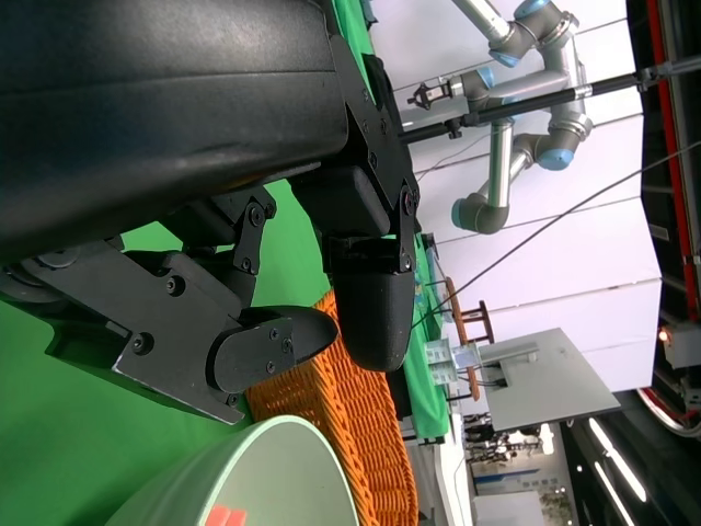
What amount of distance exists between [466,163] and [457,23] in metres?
0.565

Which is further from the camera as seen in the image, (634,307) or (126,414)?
(634,307)

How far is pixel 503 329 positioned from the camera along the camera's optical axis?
207.1 centimetres

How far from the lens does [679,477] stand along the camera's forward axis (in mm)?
4594

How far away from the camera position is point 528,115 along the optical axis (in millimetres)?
1668

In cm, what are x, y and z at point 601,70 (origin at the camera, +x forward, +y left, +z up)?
(174.4, -100.7, 79.7)

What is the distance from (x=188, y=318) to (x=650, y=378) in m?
2.601

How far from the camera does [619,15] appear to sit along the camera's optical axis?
166.5 centimetres

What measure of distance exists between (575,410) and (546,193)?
42.17 inches

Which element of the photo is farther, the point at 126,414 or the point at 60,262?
the point at 126,414

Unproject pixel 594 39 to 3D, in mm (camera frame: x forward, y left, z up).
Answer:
(1705, -954, 903)

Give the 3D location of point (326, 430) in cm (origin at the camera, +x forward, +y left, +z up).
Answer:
(31.5, 2.3, -12.2)

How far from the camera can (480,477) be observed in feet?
16.719

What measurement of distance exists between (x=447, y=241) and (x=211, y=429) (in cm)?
187.6

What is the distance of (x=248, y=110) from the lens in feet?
0.238

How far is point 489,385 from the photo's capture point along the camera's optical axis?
1.444 metres

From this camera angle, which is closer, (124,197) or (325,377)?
(124,197)

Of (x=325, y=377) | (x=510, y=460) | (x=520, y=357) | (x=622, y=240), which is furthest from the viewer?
(x=510, y=460)

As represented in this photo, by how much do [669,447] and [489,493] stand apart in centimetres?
206.3

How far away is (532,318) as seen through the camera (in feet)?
6.662

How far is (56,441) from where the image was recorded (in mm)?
201

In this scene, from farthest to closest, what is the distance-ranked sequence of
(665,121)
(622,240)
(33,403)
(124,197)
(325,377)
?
(665,121), (622,240), (325,377), (33,403), (124,197)

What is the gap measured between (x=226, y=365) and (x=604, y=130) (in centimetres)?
207.9
